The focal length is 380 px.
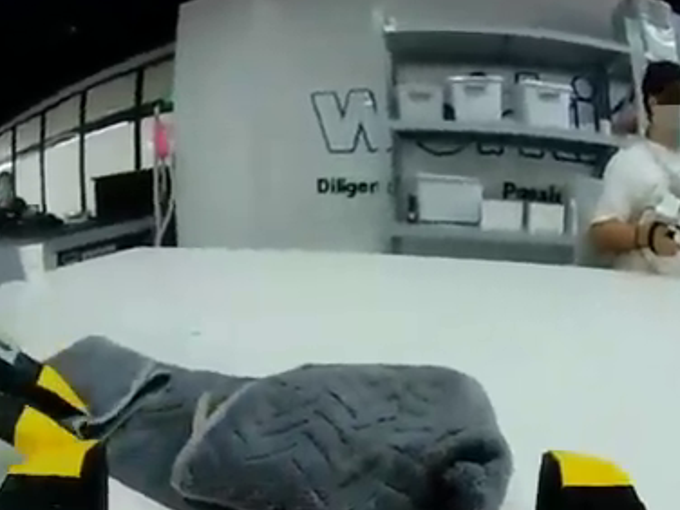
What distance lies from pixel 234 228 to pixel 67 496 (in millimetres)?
2885

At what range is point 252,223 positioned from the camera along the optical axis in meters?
2.817

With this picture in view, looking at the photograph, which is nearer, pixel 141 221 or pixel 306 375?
pixel 306 375

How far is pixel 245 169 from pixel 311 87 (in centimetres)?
78.1

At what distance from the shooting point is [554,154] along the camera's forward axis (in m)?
2.259

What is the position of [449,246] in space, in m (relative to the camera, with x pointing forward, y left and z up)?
(2.420, -0.711, 0.057)

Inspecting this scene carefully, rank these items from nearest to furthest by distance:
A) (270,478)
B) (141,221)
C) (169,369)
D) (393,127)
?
(270,478) → (169,369) → (393,127) → (141,221)

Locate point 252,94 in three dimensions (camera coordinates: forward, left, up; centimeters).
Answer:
(263.9, 63.3, 120.8)

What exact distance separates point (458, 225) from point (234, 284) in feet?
5.477

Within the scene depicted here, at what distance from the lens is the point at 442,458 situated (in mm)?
157

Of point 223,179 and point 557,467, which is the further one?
point 223,179

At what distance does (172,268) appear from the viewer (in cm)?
84.1

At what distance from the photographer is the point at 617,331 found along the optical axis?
0.426 metres

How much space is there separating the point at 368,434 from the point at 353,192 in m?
2.524

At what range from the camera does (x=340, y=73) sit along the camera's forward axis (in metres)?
2.525

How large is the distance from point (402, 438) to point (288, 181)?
2665 millimetres

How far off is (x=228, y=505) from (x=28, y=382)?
165 mm

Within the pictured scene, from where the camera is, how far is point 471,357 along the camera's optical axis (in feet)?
1.269

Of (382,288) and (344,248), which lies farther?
(344,248)

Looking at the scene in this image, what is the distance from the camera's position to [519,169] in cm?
234.1

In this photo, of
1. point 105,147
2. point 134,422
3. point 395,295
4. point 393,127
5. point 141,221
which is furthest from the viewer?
point 105,147

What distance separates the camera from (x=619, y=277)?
0.748 meters

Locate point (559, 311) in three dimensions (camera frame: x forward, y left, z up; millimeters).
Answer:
(519, -342, -82)
